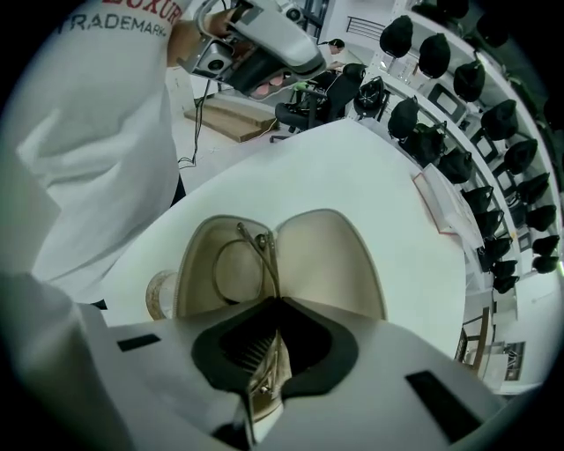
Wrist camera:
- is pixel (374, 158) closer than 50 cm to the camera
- Yes
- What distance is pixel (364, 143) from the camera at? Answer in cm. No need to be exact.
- Maybe 30 cm.
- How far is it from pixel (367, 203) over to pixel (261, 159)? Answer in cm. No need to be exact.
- Best guess: 19 cm.
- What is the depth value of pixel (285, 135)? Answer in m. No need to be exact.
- It's roughly 1.41 m from the lens.
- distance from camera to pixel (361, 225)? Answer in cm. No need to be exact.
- I'd estimate 17 cm.
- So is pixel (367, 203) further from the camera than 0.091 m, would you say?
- Yes
